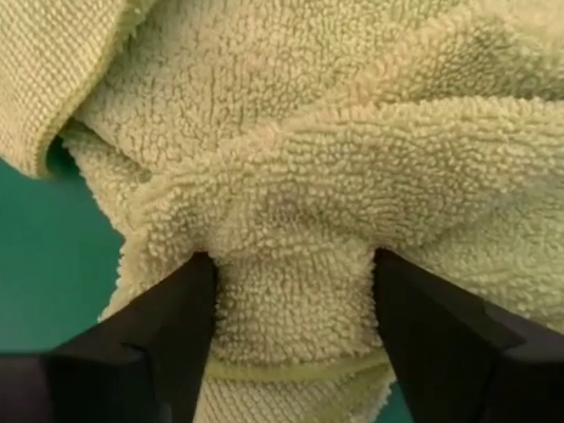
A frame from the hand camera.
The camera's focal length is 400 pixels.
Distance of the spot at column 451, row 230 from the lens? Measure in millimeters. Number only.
105
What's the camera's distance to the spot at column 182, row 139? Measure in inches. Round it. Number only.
4
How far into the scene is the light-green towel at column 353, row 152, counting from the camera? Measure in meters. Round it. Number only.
0.09
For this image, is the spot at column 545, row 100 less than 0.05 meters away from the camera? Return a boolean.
false
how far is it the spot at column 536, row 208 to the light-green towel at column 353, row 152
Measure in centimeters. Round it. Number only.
5
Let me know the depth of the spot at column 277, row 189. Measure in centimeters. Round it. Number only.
9
